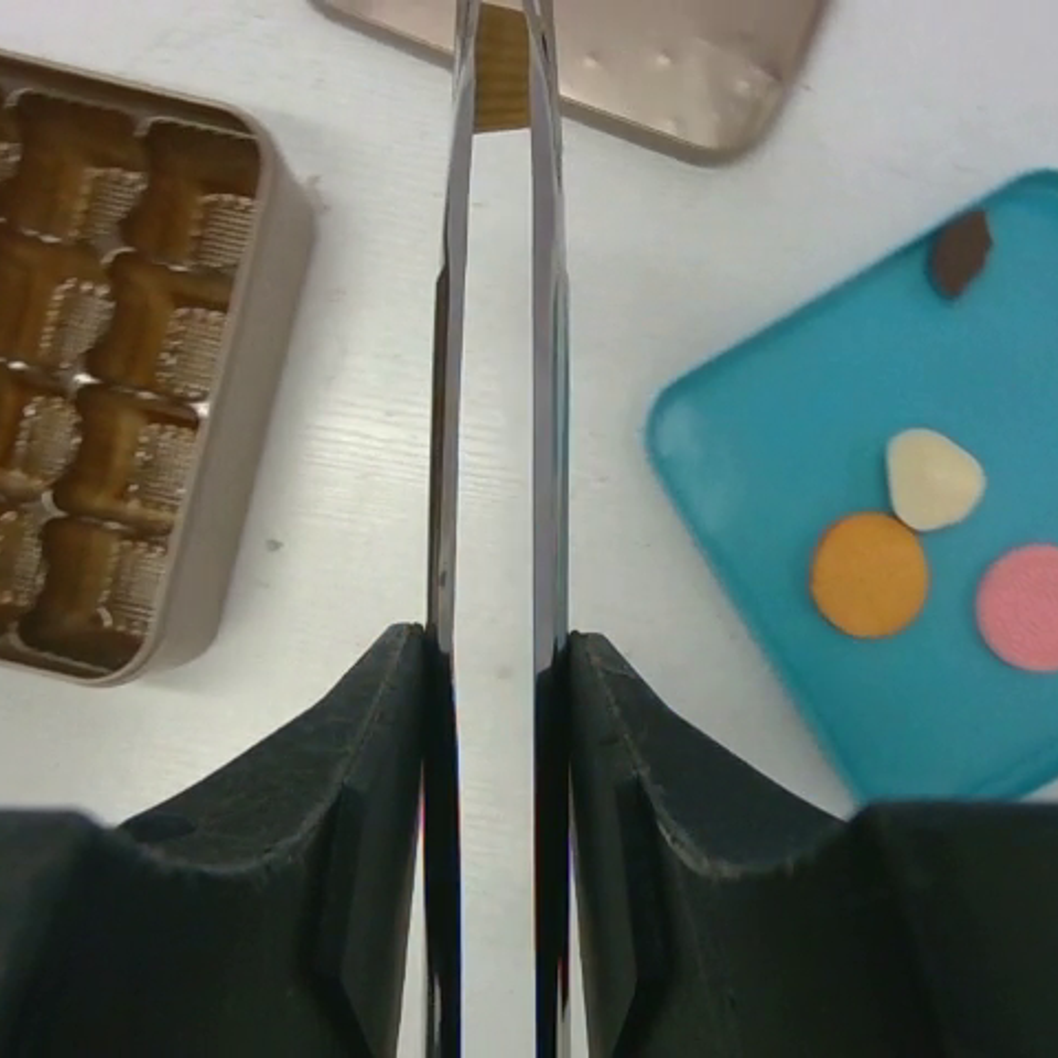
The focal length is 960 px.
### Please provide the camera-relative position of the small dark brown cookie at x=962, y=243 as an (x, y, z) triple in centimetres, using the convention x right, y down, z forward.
(15.8, -9.9, 33.3)

